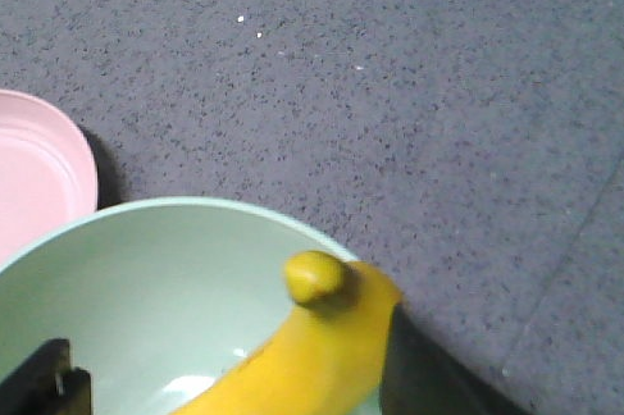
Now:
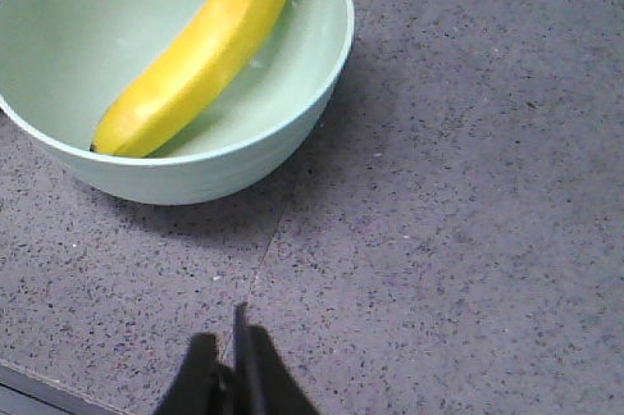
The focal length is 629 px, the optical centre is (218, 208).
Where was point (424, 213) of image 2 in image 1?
out of view
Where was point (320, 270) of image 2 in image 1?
out of view
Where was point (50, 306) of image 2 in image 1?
out of view
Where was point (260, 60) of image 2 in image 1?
hidden
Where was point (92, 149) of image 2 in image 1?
out of view
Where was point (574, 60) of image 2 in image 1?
out of view
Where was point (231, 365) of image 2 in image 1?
on the gripper
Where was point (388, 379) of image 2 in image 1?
out of view
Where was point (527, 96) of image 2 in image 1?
out of view
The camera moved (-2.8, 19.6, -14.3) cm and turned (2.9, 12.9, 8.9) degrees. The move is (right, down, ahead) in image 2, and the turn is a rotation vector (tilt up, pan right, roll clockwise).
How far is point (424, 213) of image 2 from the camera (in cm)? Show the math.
Match in image 1: out of view, so can't triangulate
Depth ≈ 37.1 cm
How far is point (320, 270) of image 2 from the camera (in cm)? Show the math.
Match in image 1: out of view, so can't triangulate
Depth ≈ 35.5 cm
